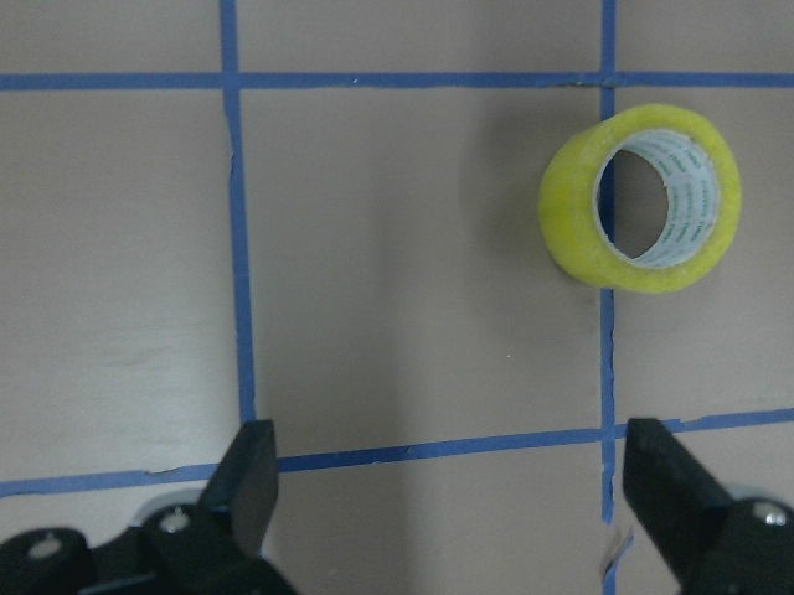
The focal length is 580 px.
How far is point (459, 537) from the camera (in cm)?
39.2
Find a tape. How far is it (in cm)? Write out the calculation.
Position in the image: (692, 161)
Opposite edges: (540, 198), (740, 198)
Size in the image = 740 - 540 = 200 px
Physical size ≈ 11.9 cm
Depth = focal length * physical size / size in the image = 580 * 11.9 / 200 = 34.5 cm
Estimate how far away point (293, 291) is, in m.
0.366
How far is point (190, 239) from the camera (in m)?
0.355
